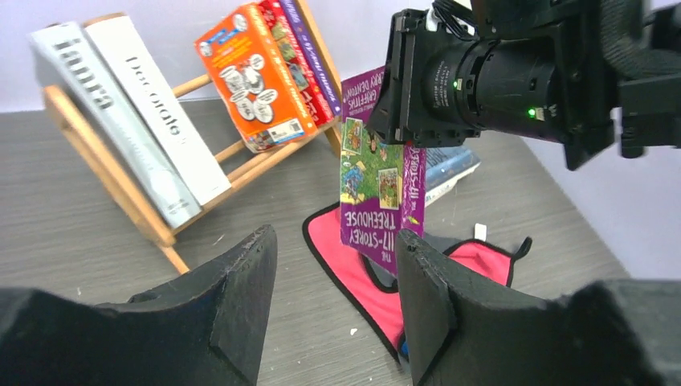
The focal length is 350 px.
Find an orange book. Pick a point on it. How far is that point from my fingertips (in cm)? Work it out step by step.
Where the fingertips would meet: pixel (334, 237), depth ≈ 14.9 cm
Orange book: pixel (237, 48), depth ≈ 50.1 cm
Ahead = object depth − fingertip depth = 50.1 − 14.9 = 35.2 cm
Right of the fingertips ≈ -14.7 cm
Down from the fingertips ≈ -23.0 cm
Distance = √(ahead² + right² + down²) = √(35.2² + (-14.7)² + (-23.0)²) = 44.5 cm
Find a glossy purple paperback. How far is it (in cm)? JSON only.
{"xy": [301, 32], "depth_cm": 51.6}
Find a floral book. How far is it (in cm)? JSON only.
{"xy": [381, 168], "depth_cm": 32.9}
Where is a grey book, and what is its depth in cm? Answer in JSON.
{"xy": [69, 64], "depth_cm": 32.6}
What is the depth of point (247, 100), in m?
0.543
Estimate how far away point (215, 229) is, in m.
0.539
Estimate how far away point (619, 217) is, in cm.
62.8
